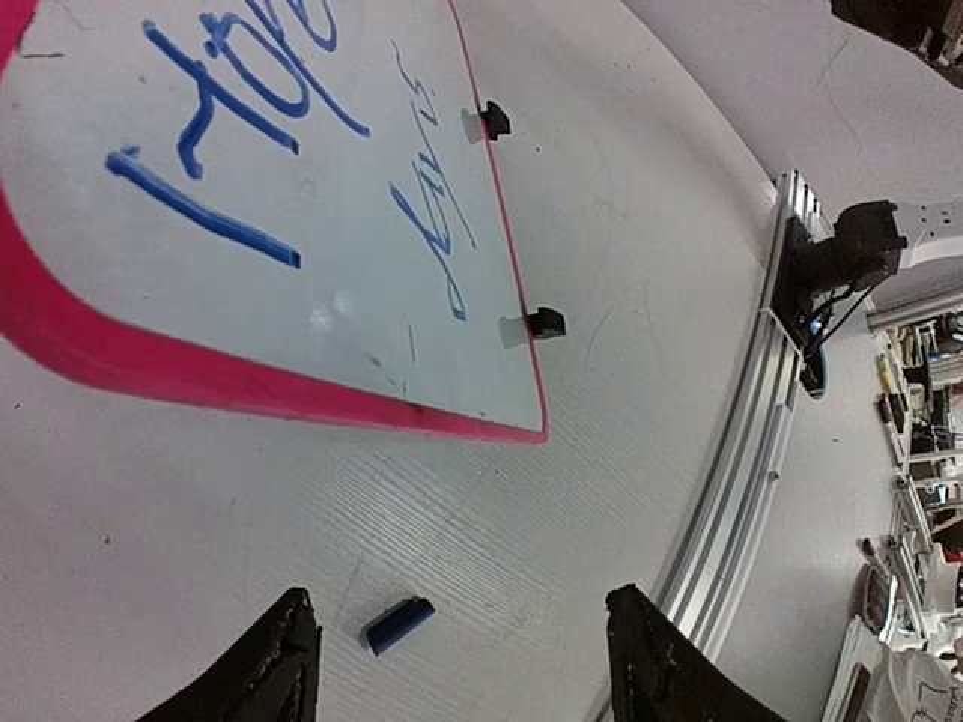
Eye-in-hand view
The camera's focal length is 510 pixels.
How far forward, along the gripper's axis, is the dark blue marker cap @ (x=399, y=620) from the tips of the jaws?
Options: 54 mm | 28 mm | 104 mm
104 mm
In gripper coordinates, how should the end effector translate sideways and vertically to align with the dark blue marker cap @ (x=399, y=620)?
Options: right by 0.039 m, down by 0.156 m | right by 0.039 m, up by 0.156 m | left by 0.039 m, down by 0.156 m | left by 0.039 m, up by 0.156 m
left by 0.039 m, down by 0.156 m
